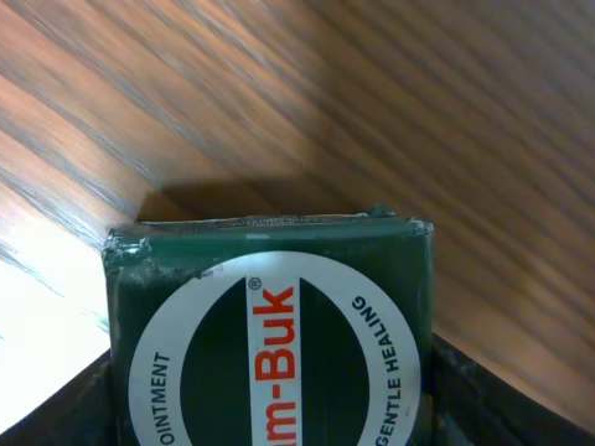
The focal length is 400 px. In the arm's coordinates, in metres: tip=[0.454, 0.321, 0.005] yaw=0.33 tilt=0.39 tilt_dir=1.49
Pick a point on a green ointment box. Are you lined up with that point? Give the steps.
Green ointment box: at (270, 321)
Where the gripper would land: (258, 369)
Offset right in the image ~ -0.002 m
Offset up in the image ~ 0.019 m
Image right, in the arm's axes = (cos(yaw), sin(yaw)) = (cos(0.33), sin(0.33)) = (0.946, 0.324)
Image up, in the arm's axes = (-sin(yaw), cos(yaw)) = (-0.324, 0.946)
Move = offset right * image right + offset up * image up = -0.002 * (0.946, 0.324) + 0.019 * (-0.324, 0.946) = (-0.008, 0.017) m
Target = tip + move = (0.454, 0.321) + (-0.008, 0.017) = (0.446, 0.338) m
Length of the move = sqrt((-0.008)**2 + 0.017**2) = 0.019 m
Lined up (within 0.02 m)? 0.019 < 0.02, so yes
